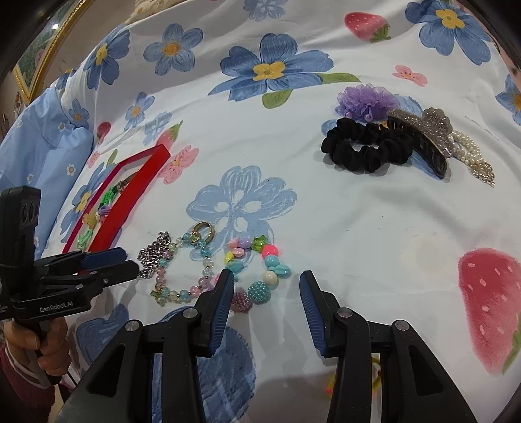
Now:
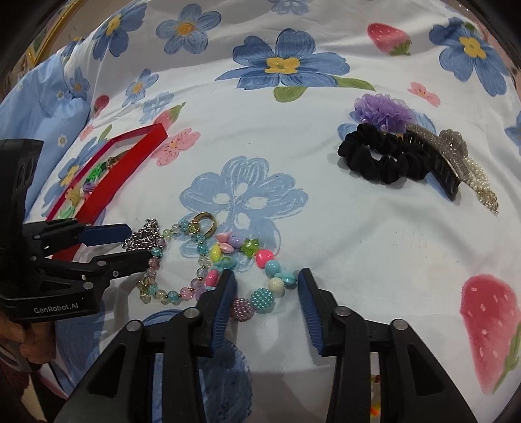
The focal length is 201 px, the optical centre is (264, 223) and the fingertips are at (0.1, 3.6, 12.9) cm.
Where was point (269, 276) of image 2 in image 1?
[265, 270]
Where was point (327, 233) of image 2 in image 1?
[316, 226]
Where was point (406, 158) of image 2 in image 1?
[386, 145]
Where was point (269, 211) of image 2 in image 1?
[263, 213]
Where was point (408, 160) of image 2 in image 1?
[388, 147]
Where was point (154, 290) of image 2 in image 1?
[167, 292]
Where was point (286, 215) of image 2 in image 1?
[278, 215]
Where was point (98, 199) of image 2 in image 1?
[113, 221]
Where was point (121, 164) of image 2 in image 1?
[131, 186]
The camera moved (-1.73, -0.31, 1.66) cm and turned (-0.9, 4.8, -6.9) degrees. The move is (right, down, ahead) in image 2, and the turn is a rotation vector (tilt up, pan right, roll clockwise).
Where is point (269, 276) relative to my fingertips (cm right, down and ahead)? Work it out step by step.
In image 1: (265, 270)
Lens distortion: small
With the camera's turn undone = (265, 270) rotated by (0.9, -4.8, 6.9) degrees = (243, 266)
Shift in x = 243 − 269 = -26 px
Pixels from centre = 243 − 264 = -21 px
Depth = (focal length × move right − pixels from centre × move ahead) / shift = (201 × (-1.73) − (-21) × 1.66) / (-26) = (-347.73 − (-34.86)) / (-26) = -312.87 / (-26) = 12.0 cm
Right of the camera = (x − centre x) × depth / focal length = (269 − 264) × 12.0 / 201 = 0.3 cm
Down from the camera = (y − centre y) × depth / focal length = (276 − 223) × 12.0 / 201 = 3.2 cm
From the fingertips = (right, down, depth) − fingertips = (0.3, 3.2, 12.0) − (0.1, 3.6, 12.9) = (0.2, -0.4, -0.9) cm
Between the fingers? yes
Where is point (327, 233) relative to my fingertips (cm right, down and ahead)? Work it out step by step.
In image 1: (316, 226)
Lens distortion: small
With the camera's turn undone = (316, 226) rotated by (0.9, -4.8, 6.9) degrees = (298, 228)
Shift in x = 298 − 327 = -29 px
Pixels from centre = 298 − 264 = 34 px
Depth = (focal length × move right − pixels from centre × move ahead) / shift = (201 × (-1.73) − 34 × 1.66) / (-29) = (-347.73 − 56.44) / (-29) = -404.17 / (-29) = 13.9 cm
Right of the camera = (x − centre x) × depth / focal length = (327 − 264) × 13.9 / 201 = 4.4 cm
Down from the camera = (y − centre y) × depth / focal length = (233 − 223) × 13.9 / 201 = 0.7 cm
From the fingertips = (right, down, depth) − fingertips = (4.4, 0.7, 13.9) − (0.1, 3.6, 12.9) = (4.3, -2.9, 1.0) cm
Between the fingers? no
